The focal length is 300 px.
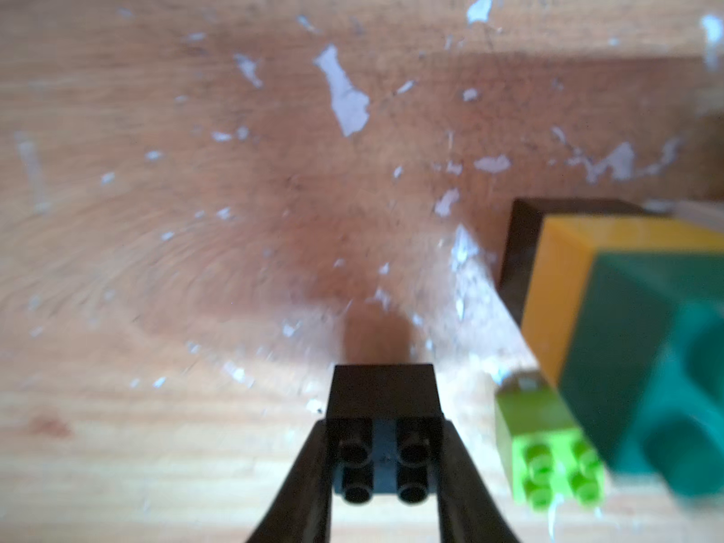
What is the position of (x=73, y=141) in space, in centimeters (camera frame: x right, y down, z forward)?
(-8.0, -3.4, 8.9)

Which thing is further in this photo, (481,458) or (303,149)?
(481,458)

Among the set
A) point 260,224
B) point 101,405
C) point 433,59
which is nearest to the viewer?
point 433,59

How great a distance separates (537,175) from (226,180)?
9.0 centimetres

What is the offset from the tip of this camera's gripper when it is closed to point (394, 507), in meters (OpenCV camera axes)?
(0.010, 0.059, 0.053)

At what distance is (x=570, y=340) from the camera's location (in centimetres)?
5.9

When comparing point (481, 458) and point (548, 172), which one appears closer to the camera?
point (548, 172)

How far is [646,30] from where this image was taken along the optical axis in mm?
68

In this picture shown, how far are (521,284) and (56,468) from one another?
21.0cm

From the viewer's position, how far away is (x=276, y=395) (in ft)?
0.406

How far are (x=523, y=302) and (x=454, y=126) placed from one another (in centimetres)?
4.8

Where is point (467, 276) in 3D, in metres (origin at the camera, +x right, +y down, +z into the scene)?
(0.035, 0.001, 0.098)

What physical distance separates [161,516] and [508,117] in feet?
0.730

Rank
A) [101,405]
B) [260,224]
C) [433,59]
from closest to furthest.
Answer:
[433,59], [260,224], [101,405]

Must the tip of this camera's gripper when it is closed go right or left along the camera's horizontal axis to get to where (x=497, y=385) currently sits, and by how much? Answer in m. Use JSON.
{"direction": "right", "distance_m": 0.046}

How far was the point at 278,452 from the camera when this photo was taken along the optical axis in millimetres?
138

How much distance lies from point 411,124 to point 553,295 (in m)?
0.054

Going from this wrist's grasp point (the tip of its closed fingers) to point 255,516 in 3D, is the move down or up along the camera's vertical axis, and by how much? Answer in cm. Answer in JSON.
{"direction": "down", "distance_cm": 6.5}

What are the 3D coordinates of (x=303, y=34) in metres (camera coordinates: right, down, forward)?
(-0.014, -0.055, 0.075)

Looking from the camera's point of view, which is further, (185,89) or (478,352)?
(478,352)

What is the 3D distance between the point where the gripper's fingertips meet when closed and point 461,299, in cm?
4.8

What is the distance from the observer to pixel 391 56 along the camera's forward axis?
0.075 metres

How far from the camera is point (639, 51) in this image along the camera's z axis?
7.0cm

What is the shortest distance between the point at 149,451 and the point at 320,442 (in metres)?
0.104

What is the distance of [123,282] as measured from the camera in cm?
10.7

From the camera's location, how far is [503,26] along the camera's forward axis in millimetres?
71

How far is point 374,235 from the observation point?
0.094 meters
